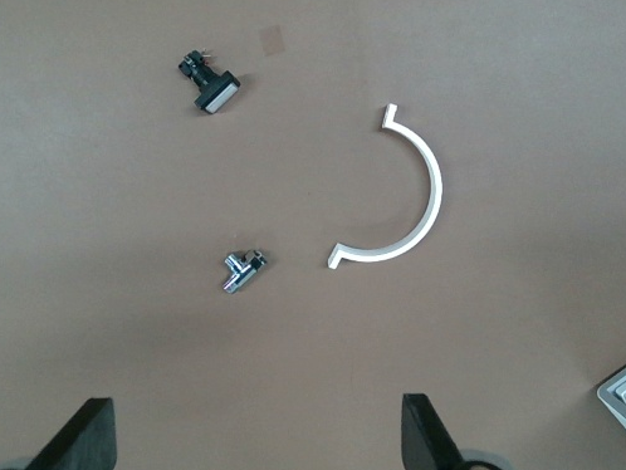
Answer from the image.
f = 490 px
Relative to the camera, point column 479, row 318 sits at a depth of 59.2 cm.
In camera coordinates, point column 107, row 84 has a depth of 53.5 cm.
By my estimate, point column 199, row 402 is 61.2 cm from the camera.
The scene depth at point column 479, row 415 is 61.7 cm.
Taking depth into account, point column 240, row 234 and point column 199, row 402 are 22.4 cm apart.
